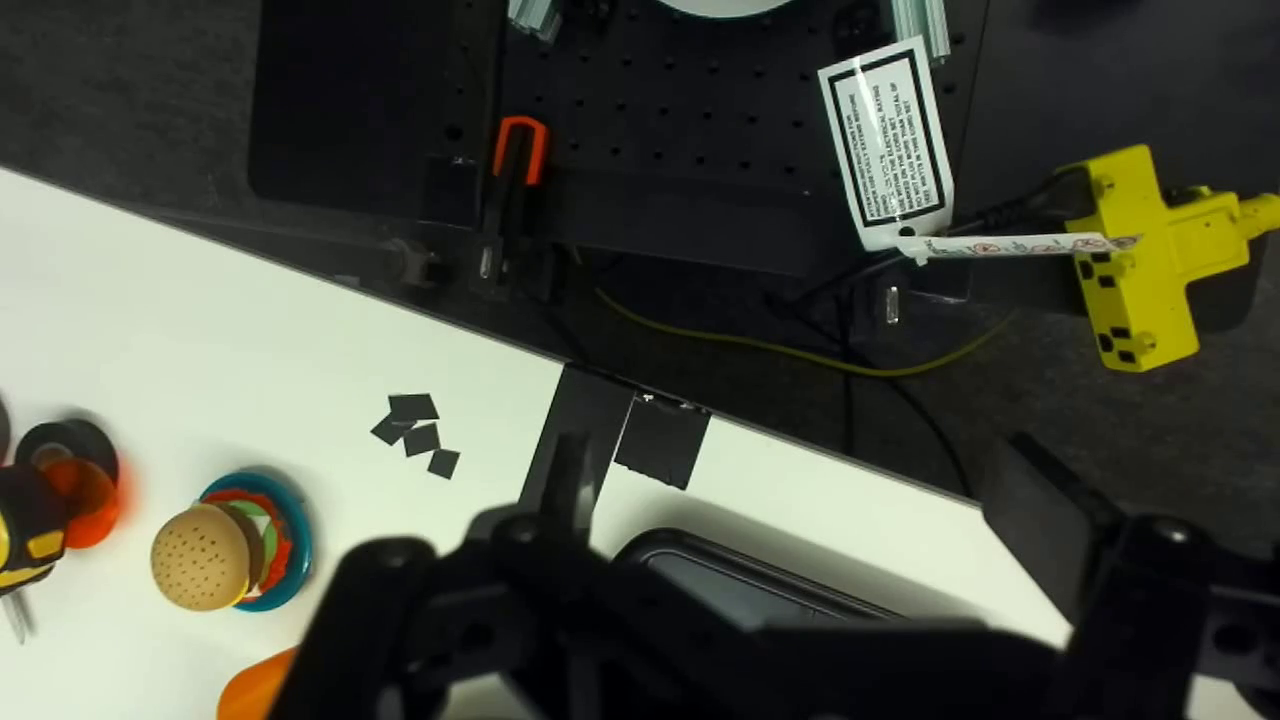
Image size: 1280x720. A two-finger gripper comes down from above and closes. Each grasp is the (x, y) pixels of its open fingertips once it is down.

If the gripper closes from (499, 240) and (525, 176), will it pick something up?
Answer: No

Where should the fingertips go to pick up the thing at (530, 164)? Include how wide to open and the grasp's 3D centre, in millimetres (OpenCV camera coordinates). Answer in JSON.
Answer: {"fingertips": [[480, 201], [544, 216]], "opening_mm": 41, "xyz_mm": [-79, -92, 438]}

